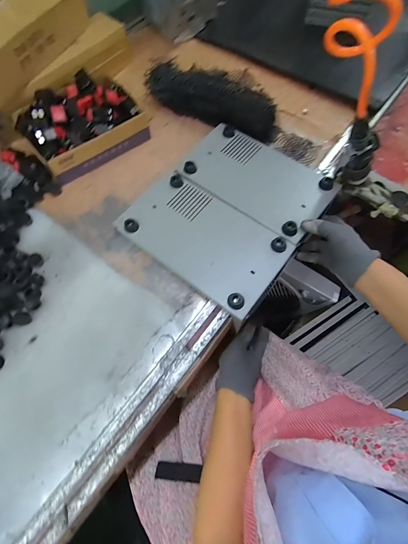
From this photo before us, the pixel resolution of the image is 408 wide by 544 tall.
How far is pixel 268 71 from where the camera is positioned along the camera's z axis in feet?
2.04

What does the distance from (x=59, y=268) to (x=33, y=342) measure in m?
0.12

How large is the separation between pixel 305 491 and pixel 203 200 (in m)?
0.41

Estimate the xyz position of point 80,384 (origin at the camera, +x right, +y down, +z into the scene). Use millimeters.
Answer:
(-175, 160, 385)

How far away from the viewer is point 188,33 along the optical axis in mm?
670

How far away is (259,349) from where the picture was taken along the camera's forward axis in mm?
518

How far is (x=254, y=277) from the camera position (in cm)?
42.1

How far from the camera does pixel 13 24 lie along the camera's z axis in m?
0.45

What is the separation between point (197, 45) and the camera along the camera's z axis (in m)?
0.63

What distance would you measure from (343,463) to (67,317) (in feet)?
1.30

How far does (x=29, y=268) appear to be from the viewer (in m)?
0.45

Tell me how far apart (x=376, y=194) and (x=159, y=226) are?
15.77 inches

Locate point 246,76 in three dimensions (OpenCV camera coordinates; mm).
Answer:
(99, -452, 624)

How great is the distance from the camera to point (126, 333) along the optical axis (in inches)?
16.15

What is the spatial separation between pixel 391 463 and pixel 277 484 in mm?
100

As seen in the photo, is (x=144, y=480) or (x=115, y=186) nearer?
(x=144, y=480)

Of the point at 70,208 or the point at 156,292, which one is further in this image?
the point at 70,208

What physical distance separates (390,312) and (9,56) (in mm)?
724

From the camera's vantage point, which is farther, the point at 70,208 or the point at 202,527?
the point at 70,208

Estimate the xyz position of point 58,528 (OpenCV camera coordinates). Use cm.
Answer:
(-17.3, 30.5, 32.3)

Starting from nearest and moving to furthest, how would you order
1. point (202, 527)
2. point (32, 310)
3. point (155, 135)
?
point (202, 527) < point (32, 310) < point (155, 135)

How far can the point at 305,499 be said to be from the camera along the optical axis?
212mm

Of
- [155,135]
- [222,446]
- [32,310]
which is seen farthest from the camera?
[155,135]
